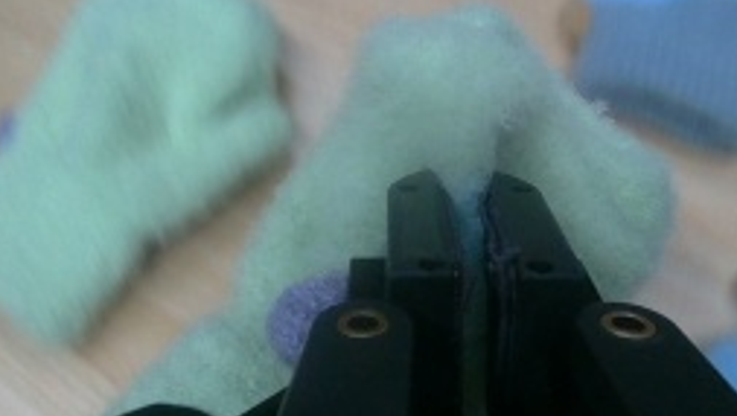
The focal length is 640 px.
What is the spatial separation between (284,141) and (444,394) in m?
0.122

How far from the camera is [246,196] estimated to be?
0.620 ft

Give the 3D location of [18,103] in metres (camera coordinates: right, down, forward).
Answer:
(-0.112, -0.034, 0.207)

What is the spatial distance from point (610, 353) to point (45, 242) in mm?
147

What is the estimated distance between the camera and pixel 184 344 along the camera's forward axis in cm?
16.4

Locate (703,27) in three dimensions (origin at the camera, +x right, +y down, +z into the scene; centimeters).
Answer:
(10.5, -5.7, 19.3)

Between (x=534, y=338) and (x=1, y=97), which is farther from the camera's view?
(x=1, y=97)

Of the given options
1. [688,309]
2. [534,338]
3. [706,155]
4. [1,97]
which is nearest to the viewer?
[534,338]

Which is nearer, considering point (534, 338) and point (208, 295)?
point (534, 338)

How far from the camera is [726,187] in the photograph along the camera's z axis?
0.183 metres

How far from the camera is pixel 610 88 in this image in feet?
0.598

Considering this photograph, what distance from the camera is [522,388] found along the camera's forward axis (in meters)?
0.074

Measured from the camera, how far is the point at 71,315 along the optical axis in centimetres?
16.1

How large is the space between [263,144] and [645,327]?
5.07 inches

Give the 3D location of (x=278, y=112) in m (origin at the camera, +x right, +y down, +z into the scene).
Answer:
(-0.026, -0.028, 0.183)

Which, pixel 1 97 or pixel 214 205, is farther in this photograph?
pixel 1 97

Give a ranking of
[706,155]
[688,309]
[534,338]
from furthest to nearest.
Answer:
1. [706,155]
2. [688,309]
3. [534,338]

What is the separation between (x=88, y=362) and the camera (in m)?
0.170

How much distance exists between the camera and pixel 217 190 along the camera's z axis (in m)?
0.176

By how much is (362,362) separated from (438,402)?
0.015 meters

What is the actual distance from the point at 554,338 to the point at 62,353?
144 mm

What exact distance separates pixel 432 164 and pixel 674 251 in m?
0.115

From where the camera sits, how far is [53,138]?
0.179 meters
